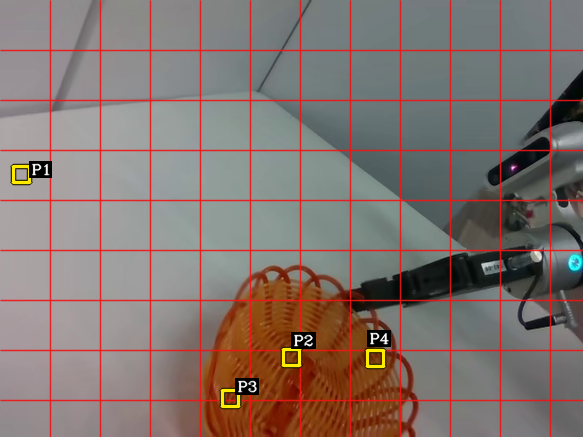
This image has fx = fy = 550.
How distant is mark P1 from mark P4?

29 centimeters or so.

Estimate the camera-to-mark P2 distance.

It's 39 centimeters away.

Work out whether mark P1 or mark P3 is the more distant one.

It would be mark P1.

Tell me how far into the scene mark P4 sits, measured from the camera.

Estimated at 39 centimeters.

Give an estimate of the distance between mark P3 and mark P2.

It's about 7 centimeters.

